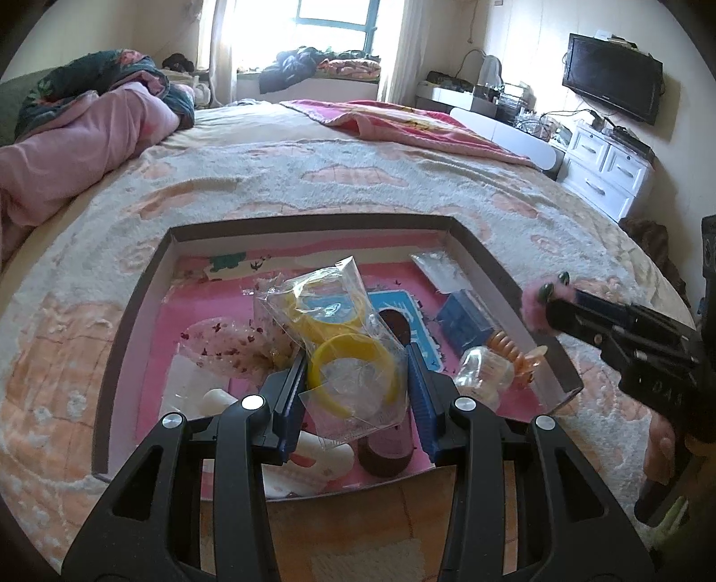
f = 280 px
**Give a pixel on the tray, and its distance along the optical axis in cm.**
(475, 251), 26.1 centimeters

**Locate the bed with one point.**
(358, 179)

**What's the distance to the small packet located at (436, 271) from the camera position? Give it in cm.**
24.7 centimeters

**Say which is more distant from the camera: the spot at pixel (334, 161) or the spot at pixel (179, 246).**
the spot at pixel (334, 161)

